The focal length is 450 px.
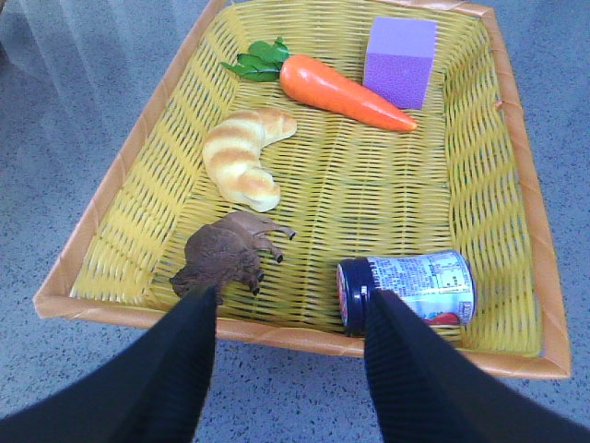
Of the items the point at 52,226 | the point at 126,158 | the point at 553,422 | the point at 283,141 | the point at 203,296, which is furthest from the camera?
the point at 283,141

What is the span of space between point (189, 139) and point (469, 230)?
0.779 feet

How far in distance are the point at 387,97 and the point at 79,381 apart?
417 millimetres

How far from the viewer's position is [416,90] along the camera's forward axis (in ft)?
1.423

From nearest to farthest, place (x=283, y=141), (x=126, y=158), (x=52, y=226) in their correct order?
1. (x=126, y=158)
2. (x=52, y=226)
3. (x=283, y=141)

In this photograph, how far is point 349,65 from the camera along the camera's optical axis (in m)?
0.489

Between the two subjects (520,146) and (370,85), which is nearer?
(520,146)

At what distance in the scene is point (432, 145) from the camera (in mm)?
422

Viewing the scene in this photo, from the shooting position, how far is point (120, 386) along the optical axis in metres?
0.069

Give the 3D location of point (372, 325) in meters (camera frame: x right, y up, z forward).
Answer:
(0.017, -0.023, 0.093)

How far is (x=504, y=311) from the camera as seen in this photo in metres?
0.277

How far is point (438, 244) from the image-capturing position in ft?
1.150

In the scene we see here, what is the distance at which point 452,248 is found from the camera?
347mm

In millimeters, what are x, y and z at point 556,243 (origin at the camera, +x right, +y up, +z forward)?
(210, -26, 364)

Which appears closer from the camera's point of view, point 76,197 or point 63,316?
point 63,316

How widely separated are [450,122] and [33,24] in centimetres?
49.1

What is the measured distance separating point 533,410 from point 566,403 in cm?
27.9

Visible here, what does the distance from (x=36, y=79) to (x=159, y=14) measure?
6.70 inches

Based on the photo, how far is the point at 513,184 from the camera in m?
0.321

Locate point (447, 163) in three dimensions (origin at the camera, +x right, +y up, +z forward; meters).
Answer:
(0.138, 0.041, 0.403)

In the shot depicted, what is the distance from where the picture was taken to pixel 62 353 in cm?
31.4

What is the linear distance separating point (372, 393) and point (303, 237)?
0.884ft

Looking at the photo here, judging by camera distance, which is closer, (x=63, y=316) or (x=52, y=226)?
(x=63, y=316)
